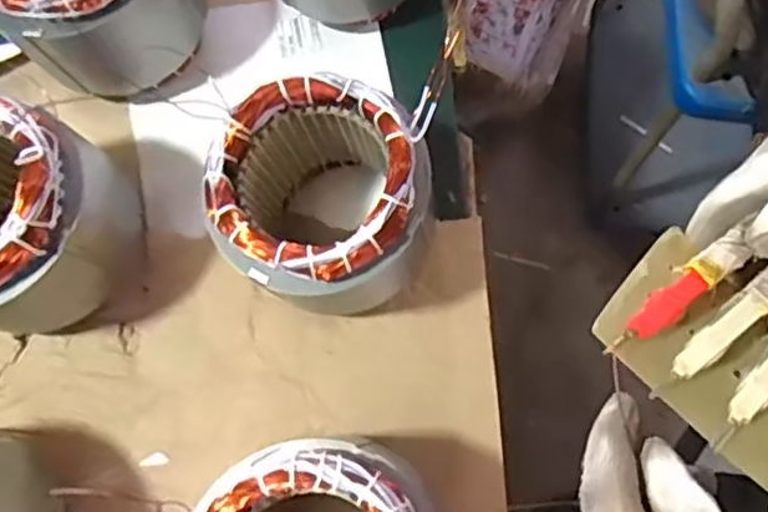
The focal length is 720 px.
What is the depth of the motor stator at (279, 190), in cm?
53.9
